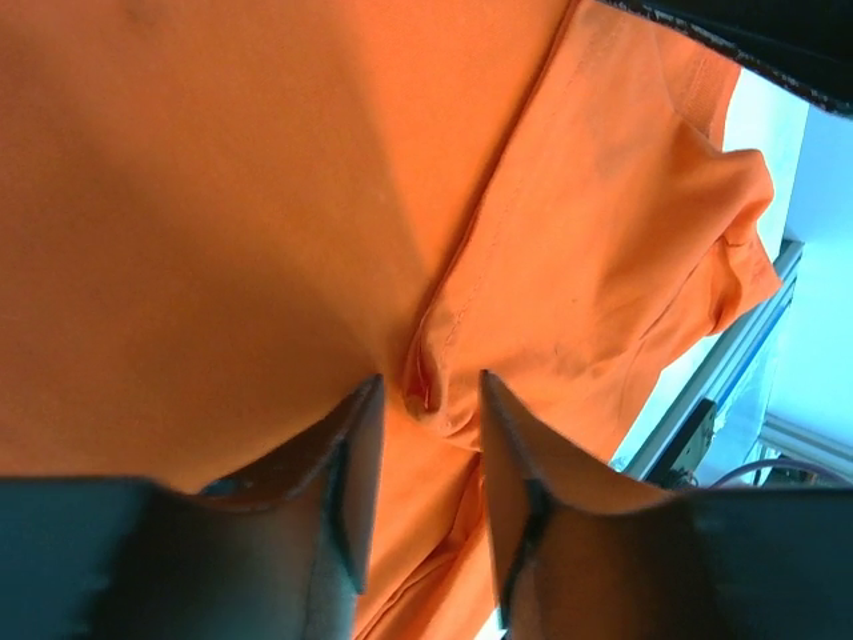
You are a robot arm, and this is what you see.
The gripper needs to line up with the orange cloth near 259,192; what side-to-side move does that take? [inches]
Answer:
Left 1.4 inches.
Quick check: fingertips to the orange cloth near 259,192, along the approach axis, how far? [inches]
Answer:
0.4 inches.
